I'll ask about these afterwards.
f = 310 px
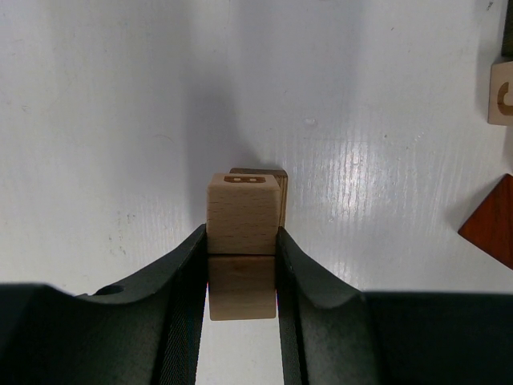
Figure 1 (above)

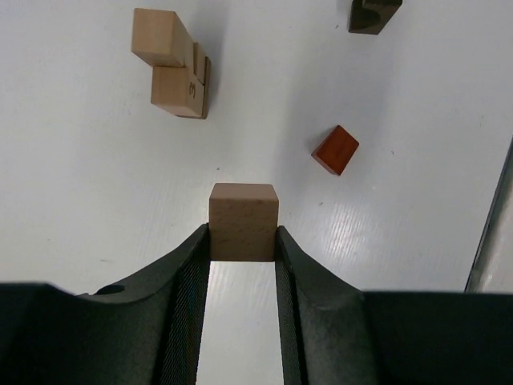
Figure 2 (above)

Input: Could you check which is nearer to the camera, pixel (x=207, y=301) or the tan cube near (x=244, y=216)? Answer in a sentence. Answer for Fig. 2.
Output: Comparing pixel (x=207, y=301) with the tan cube near (x=244, y=216), the nearer to the camera is the tan cube near (x=244, y=216).
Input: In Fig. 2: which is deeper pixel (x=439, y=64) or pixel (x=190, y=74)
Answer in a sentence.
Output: Checking pixel (x=439, y=64) against pixel (x=190, y=74), the farther from the camera turns out to be pixel (x=439, y=64).
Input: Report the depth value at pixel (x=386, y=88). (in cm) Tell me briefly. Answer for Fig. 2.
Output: The distance from the camera to pixel (x=386, y=88) is 31.1 centimeters.
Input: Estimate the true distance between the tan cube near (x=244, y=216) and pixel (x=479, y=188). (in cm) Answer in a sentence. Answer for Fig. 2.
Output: Measured in 3D, the distance from the tan cube near (x=244, y=216) to pixel (x=479, y=188) is 29.1 centimeters.
